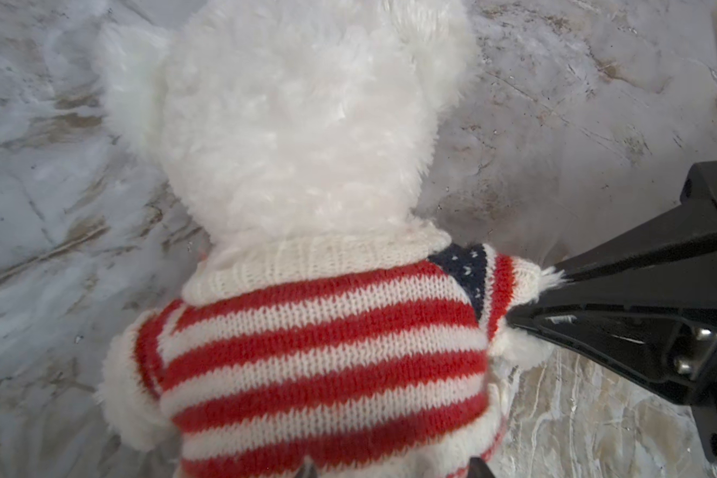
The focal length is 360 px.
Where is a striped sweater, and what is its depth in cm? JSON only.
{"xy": [318, 349], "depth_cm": 11.0}
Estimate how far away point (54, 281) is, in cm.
17.8
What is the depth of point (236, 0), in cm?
13.0
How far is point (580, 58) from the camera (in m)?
0.313
